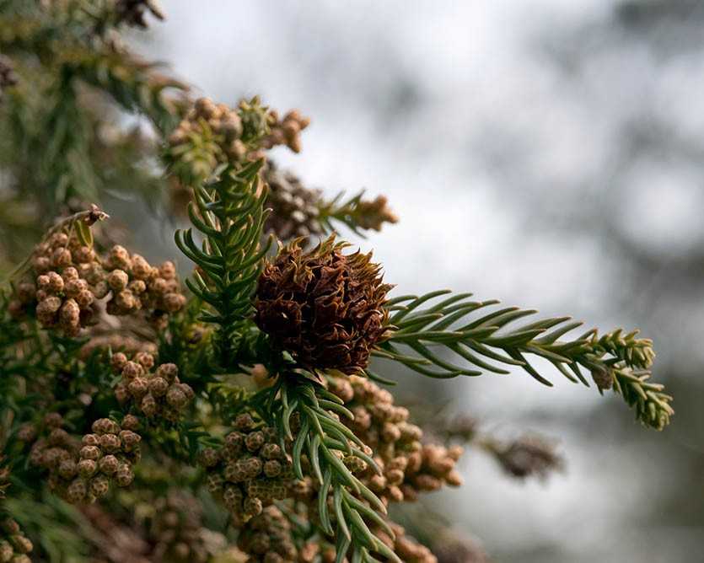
the green sprig at <228, 252> ↔ the spot at pixel <226, 480> distance: 33mm
the spot at pixel <584, 367> distance to camera: 178mm
real distance the conifer branch at <516, 344> to the spot at pixel <401, 433>: 29mm
depth at the conifer branch at <516, 344>: 179mm
